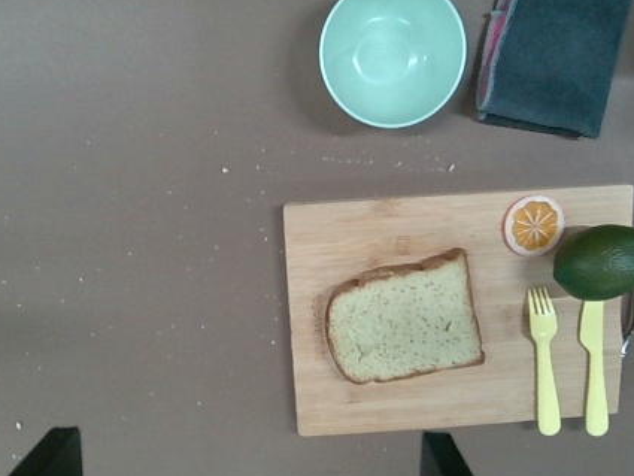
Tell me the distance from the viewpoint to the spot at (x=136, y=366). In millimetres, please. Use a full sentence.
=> The z-distance from the camera to the spot at (x=136, y=366) is 570 millimetres.
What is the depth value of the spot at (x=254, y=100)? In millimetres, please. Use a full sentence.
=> Along the camera's viewing axis, the spot at (x=254, y=100) is 520 millimetres out.
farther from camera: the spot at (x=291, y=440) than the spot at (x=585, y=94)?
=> yes
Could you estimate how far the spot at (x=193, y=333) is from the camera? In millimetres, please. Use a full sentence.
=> The spot at (x=193, y=333) lies at roughly 566 millimetres from the camera.
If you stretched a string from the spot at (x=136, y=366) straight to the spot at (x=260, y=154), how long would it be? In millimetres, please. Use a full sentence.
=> The real-world distance between the spot at (x=136, y=366) and the spot at (x=260, y=154) is approximately 245 millimetres.
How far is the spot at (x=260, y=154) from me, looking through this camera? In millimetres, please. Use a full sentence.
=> The distance between the lens and the spot at (x=260, y=154) is 531 millimetres.
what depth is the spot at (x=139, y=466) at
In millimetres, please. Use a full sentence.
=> The depth of the spot at (x=139, y=466) is 595 millimetres.
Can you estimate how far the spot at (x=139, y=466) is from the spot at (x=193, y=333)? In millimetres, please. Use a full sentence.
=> The spot at (x=193, y=333) and the spot at (x=139, y=466) are 161 millimetres apart.
